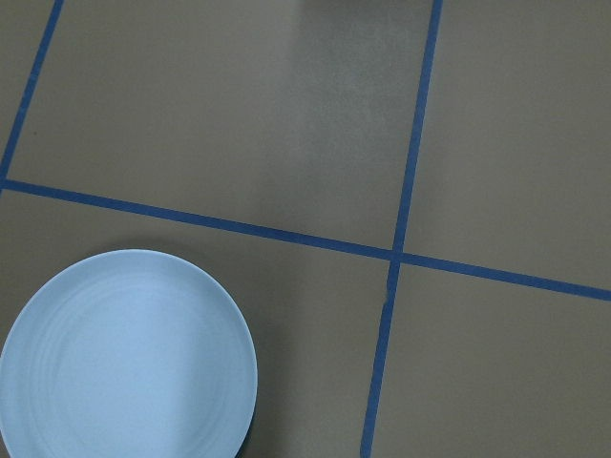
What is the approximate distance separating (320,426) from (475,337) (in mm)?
167

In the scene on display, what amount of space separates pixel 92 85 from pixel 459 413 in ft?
1.604

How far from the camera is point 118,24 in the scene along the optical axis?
476 millimetres

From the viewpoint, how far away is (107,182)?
44.4 cm

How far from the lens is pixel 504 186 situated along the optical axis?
0.442m

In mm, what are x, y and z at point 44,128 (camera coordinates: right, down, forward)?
(-271, -102, 455)

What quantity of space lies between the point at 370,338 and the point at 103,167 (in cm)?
31.5

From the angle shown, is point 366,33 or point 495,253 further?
point 366,33

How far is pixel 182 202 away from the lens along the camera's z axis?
0.440 m

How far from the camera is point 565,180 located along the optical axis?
1.453ft

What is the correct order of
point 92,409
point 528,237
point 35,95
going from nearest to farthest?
point 92,409, point 528,237, point 35,95

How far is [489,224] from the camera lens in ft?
1.426

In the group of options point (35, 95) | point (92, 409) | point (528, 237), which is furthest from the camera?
point (35, 95)

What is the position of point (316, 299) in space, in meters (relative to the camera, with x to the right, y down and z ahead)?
(0.009, 0.069, 0.423)

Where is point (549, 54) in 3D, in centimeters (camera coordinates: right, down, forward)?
(25.9, -18.4, 46.9)

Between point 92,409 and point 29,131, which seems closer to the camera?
point 92,409

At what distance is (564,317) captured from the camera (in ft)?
1.373

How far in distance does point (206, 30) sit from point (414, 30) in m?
0.224

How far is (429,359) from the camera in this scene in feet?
1.352

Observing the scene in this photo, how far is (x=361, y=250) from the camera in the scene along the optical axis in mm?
430

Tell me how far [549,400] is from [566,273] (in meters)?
0.120

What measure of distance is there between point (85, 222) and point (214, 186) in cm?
13.2
